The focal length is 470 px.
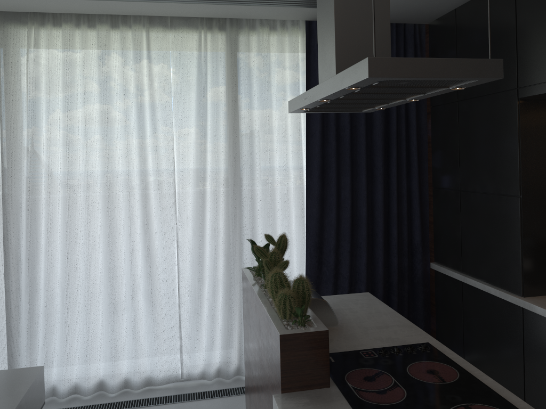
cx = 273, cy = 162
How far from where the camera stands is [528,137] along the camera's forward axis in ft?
8.59

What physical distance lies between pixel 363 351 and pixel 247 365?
810 millimetres

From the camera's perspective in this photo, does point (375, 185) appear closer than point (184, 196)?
No

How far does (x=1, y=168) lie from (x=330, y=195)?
2226 mm

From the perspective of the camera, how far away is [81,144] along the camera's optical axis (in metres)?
3.18

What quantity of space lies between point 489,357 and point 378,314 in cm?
104

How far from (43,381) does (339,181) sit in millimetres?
2204

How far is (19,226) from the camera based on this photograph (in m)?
3.12

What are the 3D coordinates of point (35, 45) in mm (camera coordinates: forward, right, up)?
(3065, -1543, 766)

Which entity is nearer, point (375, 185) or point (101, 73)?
point (101, 73)

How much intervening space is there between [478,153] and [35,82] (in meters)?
2.87

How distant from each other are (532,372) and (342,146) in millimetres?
1792

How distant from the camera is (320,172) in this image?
339cm

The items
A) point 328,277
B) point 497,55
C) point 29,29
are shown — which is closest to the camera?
point 497,55

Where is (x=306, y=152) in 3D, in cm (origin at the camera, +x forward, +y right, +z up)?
(339, 24, 8)

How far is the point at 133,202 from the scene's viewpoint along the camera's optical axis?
3.23 metres

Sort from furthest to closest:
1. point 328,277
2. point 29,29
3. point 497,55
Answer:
point 328,277, point 29,29, point 497,55

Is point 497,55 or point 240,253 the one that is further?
point 240,253

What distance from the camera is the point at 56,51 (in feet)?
10.4

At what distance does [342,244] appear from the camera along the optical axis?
11.4 feet

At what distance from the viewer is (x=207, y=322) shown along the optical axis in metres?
3.34

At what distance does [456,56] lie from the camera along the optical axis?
3.17 meters

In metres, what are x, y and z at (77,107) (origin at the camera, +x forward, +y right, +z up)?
(3.18, -1.32, 0.37)
